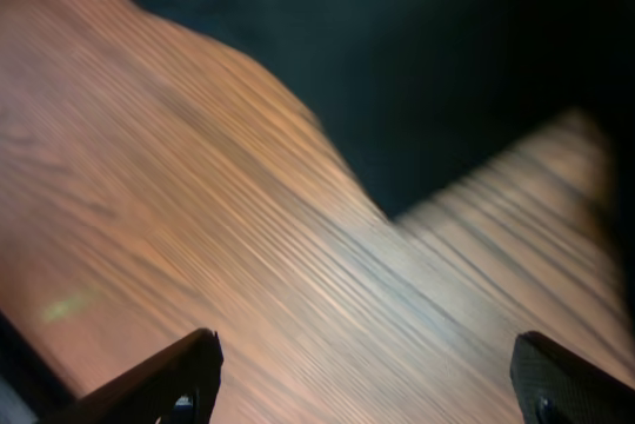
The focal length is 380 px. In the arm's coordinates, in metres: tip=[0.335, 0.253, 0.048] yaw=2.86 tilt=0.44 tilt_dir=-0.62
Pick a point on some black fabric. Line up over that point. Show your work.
Black fabric: at (428, 77)
Where the gripper would land: (427, 264)
Gap right in the picture ≈ -0.003 m
Gap up in the picture ≈ 0.067 m
Picture right, in the arm's axes = (cos(yaw), sin(yaw)) = (cos(2.86), sin(2.86)) = (-0.961, 0.278)
Picture up, in the arm's axes = (-sin(yaw), cos(yaw)) = (-0.278, -0.961)
Move = gap right * picture right + gap up * picture up = -0.003 * (-0.961, 0.278) + 0.067 * (-0.278, -0.961) = (-0.016, -0.065) m
New position = tip + move = (0.335, 0.253) + (-0.016, -0.065) = (0.319, 0.188) m
Length of the move = sqrt((-0.016)^2 + (-0.065)^2) = 0.067 m
Lined up before moving (within 0.02 m)? 0.067 >= 0.02, so no
